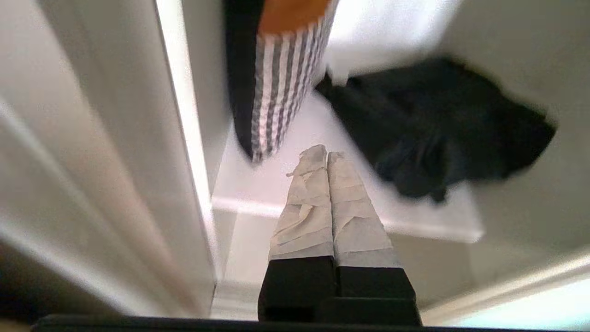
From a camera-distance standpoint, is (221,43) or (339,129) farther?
(339,129)

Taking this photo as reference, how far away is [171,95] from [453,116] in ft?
1.528

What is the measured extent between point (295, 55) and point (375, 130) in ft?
0.593

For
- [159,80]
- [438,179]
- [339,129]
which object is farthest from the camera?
[339,129]

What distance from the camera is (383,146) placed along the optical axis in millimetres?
471

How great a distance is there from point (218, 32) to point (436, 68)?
571 mm

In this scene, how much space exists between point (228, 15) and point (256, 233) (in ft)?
2.078

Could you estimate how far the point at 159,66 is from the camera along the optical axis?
0.292m

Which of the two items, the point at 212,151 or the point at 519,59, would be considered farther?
the point at 519,59

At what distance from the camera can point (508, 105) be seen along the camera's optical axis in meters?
0.532

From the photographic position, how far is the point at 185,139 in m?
0.387

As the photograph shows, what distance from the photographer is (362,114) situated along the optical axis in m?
0.537

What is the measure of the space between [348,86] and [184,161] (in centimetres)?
38.9

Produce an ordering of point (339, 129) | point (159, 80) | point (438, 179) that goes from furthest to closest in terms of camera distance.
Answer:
point (339, 129), point (438, 179), point (159, 80)

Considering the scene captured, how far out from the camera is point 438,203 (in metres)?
0.518

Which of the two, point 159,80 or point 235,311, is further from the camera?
point 235,311

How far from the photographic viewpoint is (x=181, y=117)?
0.356 m

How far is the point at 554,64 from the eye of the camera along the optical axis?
691mm

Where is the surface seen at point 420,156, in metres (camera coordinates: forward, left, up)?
(0.444, -0.186, 0.018)

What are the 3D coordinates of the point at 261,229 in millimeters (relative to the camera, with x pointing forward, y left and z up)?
(893, 101, -182)

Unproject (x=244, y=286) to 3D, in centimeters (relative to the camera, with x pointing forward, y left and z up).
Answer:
(80.8, 13.9, -31.9)

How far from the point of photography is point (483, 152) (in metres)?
0.473

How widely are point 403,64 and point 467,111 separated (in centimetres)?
29.1
